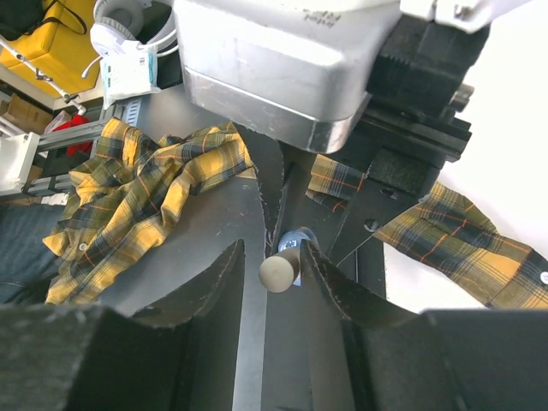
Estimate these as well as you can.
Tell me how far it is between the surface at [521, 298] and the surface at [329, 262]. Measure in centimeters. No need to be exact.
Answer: 33 cm
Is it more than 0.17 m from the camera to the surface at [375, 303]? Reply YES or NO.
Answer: NO
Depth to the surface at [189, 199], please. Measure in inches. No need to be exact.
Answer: 23 in
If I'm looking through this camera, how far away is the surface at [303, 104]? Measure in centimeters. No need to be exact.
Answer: 6 cm
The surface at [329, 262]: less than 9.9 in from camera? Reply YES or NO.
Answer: YES
